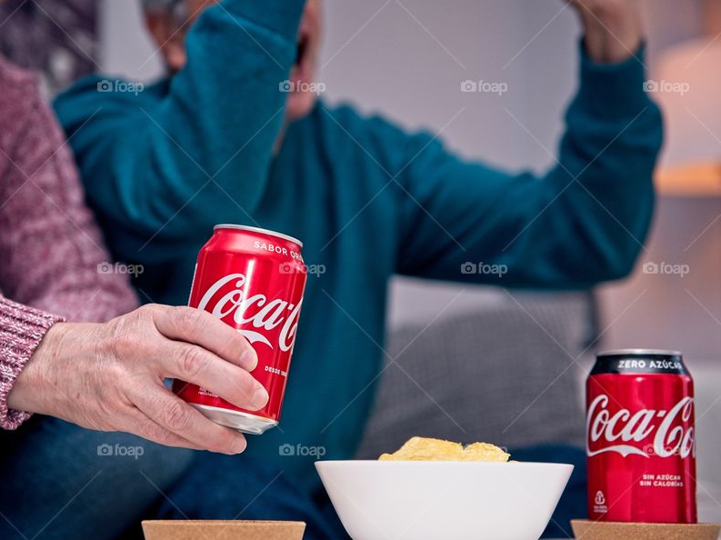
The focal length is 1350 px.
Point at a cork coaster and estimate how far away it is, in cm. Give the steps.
Pixel: (224, 537)
Endpoints: (145, 535), (302, 537)
Size in the image = sqrt((302 - 145)^2 + (537 - 535)^2) = 157 px
True size ≈ 9.7 cm
Distance from the camera = focal length * true size / size in the image = 1350 * 9.7 / 157 = 83.4 cm
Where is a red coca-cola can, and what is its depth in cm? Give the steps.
Pixel: (253, 310)
Endpoints: (244, 432), (255, 228)
Size in the image = sqrt((255 - 244)^2 + (432 - 228)^2) = 204 px
True size ≈ 12.0 cm
Distance from the camera = focal length * true size / size in the image = 1350 * 12.0 / 204 = 79.4 cm
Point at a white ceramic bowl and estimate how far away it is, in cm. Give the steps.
Pixel: (444, 503)
Endpoints: (331, 499), (555, 505)
Size in the image = sqrt((555 - 331)^2 + (505 - 499)^2) = 224 px
True size ≈ 13.6 cm
Distance from the camera = focal length * true size / size in the image = 1350 * 13.6 / 224 = 82.0 cm
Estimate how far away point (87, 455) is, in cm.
99.7
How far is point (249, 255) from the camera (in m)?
0.794
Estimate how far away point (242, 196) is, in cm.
122.2
